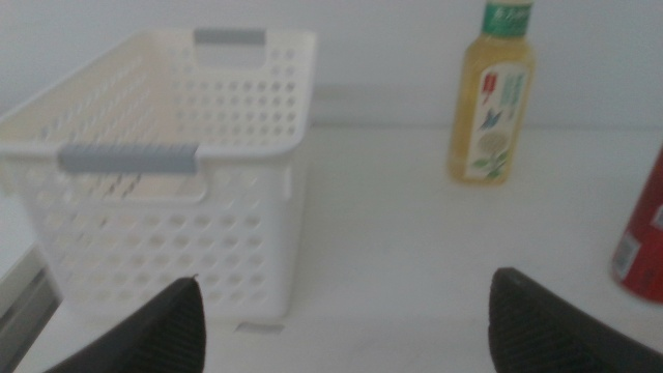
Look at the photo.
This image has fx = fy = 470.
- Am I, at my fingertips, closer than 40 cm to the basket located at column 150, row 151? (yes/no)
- Yes.
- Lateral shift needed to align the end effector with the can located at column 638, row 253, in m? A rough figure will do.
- About 0.22 m to the right.
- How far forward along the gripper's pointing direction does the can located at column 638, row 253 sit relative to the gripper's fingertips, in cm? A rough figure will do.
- Still 20 cm.
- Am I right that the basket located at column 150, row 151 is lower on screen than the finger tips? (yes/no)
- No.
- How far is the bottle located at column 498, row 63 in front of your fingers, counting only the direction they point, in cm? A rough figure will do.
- Still 34 cm.
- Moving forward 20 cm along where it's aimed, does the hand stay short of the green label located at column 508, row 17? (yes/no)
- Yes.
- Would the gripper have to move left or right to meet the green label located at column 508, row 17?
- right
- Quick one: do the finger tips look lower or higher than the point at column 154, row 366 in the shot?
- The finger tips are higher in the shot.
